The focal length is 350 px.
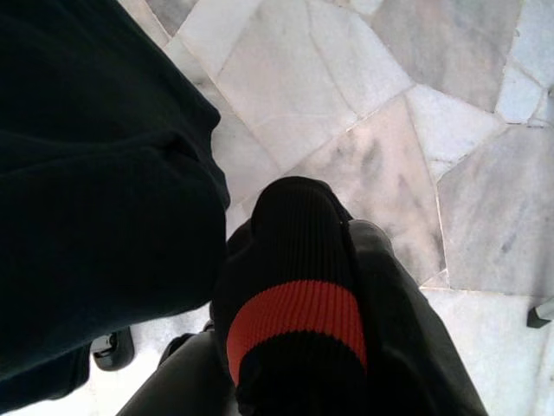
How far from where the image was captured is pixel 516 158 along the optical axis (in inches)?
26.86

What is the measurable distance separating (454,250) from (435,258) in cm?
3.8

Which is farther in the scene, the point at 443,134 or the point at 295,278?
the point at 443,134

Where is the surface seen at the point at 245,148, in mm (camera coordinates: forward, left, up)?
(672, 62, 105)

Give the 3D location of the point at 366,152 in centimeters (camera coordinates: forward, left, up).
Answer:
(67.5, -17.1, 9.9)

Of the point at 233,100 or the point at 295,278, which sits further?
the point at 233,100

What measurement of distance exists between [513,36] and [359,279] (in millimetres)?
870

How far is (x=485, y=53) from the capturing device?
0.703 metres

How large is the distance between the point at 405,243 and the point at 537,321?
0.898ft

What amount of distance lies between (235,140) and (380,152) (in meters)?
0.282

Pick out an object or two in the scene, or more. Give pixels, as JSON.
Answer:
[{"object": "red band", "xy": [299, 317]}]

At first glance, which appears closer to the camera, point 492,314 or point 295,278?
point 295,278

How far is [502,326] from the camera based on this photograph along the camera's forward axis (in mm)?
653

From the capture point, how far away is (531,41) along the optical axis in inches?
27.87

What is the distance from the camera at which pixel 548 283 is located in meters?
0.658

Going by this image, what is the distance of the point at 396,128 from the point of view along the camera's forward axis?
2.234 ft

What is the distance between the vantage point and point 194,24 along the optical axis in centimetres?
69.4

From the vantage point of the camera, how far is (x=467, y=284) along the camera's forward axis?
658mm
